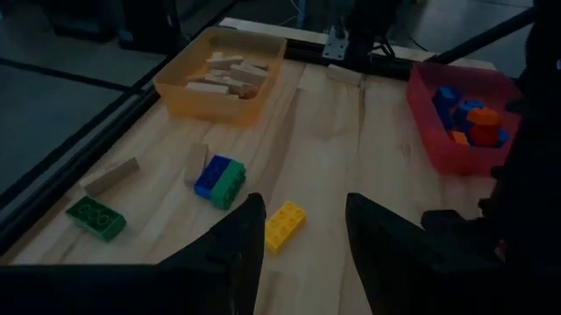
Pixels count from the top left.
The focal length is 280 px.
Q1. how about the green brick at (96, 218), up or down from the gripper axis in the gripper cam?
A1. down

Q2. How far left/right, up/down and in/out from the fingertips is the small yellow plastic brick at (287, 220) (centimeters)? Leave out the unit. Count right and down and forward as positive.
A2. -0.5, 14.0, 21.7

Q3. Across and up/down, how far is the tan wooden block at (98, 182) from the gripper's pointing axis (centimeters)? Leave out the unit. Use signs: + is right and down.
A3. -26.1, 10.4

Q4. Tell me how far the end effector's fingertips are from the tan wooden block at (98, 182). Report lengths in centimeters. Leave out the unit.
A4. 37.7

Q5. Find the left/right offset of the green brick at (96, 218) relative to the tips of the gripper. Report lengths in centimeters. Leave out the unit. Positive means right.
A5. -23.7

